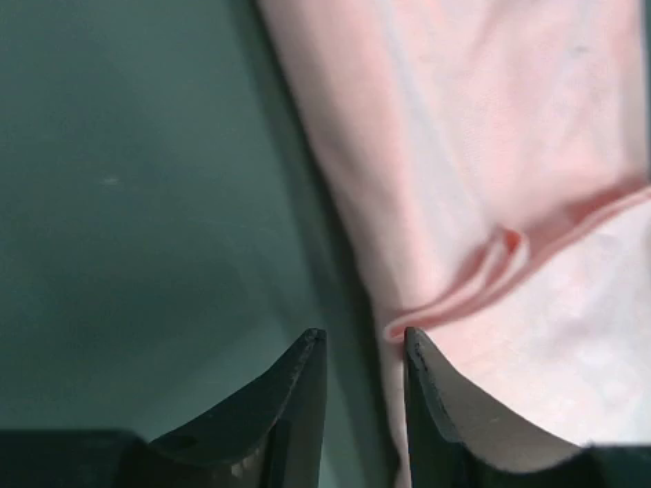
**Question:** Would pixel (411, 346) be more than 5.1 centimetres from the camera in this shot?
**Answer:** yes

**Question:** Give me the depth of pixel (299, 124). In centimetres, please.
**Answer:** 15.6

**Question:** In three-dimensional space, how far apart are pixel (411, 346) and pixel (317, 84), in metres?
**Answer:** 0.069

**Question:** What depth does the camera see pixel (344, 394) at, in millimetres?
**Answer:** 181

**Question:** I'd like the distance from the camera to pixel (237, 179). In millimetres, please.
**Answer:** 147

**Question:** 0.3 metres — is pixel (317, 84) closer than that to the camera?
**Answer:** yes

